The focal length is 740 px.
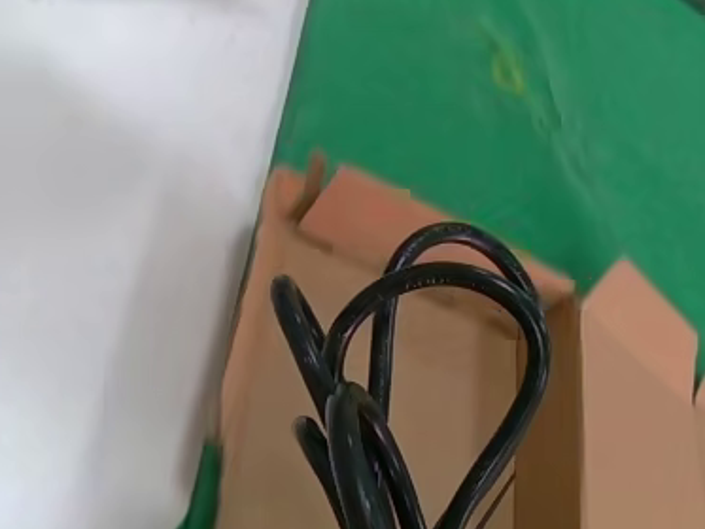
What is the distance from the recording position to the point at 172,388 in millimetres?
360

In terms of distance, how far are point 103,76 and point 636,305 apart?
0.364 metres

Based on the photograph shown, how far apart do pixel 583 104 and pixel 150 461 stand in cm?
49.5

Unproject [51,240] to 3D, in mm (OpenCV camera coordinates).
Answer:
(-148, -11, 367)

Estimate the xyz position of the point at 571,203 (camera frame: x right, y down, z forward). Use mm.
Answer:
(171, -47, 586)

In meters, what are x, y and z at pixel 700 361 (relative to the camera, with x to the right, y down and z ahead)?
(0.279, 0.078, 0.586)

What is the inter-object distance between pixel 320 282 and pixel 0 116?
0.187 meters

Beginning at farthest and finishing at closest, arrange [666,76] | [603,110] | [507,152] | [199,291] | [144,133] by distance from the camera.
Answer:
[666,76], [603,110], [507,152], [144,133], [199,291]

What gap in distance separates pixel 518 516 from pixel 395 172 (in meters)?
0.235

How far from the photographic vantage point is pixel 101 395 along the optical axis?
0.341 meters

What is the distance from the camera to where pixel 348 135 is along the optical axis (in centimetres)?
50.1

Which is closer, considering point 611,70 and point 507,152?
point 507,152

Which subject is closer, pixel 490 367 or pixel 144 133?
pixel 144 133

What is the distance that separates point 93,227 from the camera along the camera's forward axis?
1.250 ft

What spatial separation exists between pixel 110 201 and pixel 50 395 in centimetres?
11.2

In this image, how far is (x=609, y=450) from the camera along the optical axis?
1.401ft

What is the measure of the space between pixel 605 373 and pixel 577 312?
0.042 metres

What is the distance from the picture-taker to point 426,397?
0.427 m

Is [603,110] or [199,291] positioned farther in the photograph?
[603,110]

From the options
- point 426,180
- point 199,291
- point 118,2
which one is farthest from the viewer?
point 426,180

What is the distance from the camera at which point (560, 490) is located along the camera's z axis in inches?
15.86

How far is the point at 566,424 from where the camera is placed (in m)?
0.423

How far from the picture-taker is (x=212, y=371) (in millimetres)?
374
